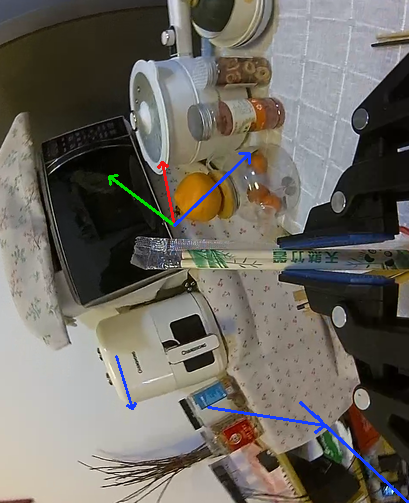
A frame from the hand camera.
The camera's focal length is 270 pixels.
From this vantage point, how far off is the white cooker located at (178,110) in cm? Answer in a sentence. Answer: I'd say 37.7 centimeters.
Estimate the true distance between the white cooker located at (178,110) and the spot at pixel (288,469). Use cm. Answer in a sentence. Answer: I'd say 89.9 centimeters.
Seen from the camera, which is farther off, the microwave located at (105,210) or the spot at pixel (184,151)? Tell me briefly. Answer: Looks like the microwave located at (105,210).
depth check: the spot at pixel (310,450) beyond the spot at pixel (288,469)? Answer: yes
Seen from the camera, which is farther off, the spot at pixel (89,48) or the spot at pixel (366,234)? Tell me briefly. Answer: The spot at pixel (89,48).
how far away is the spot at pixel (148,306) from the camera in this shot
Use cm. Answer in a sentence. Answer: The depth is 65.1 centimeters.
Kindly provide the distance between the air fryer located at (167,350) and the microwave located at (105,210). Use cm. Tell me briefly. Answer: Close to 33.5 centimeters.
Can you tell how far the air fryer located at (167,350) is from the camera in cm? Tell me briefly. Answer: Estimated at 52.7 centimeters.
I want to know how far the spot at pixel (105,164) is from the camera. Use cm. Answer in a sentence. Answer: Its depth is about 59.1 centimeters.
